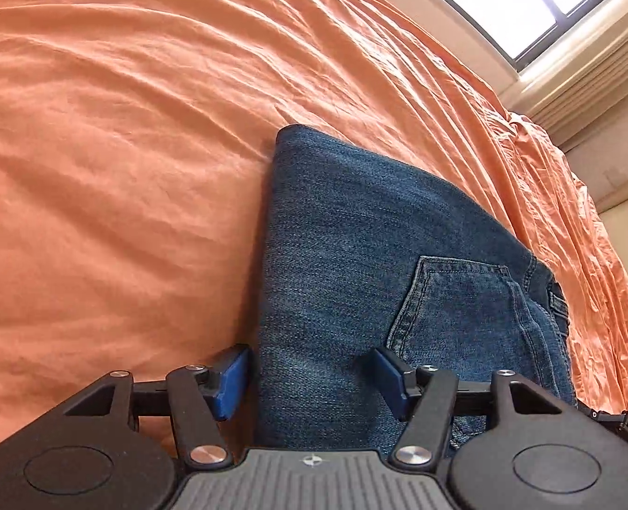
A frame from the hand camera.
What depth does the camera see the spot at pixel (16, 192) at?
A. 10.4 cm
B. 6.2 cm
Answer:
A.
How much greater is the camera distance to the spot at pixel (345, 19) than to the spot at pixel (382, 187)?
A. 14.3 cm
B. 26.2 cm
Answer:
B.
What distance is the spot at pixel (43, 71) from the camera at?
A. 8.8 cm
B. 20.1 cm
C. 13.3 cm
Answer:
C.
Between the spot at pixel (430, 140) and the spot at pixel (149, 161), which is nearer the lens?
A. the spot at pixel (149, 161)
B. the spot at pixel (430, 140)
Answer:
A.
